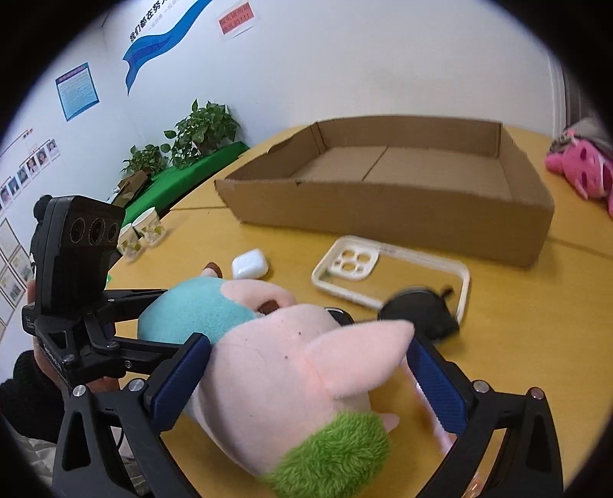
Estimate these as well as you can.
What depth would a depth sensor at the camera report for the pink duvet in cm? This photo doesn't show any pink duvet.
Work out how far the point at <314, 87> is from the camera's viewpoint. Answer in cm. 86.4 centimetres from the camera.
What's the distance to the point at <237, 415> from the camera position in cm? The camera is 7.8 centimetres from the point at <237, 415>.
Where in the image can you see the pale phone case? <391, 272>
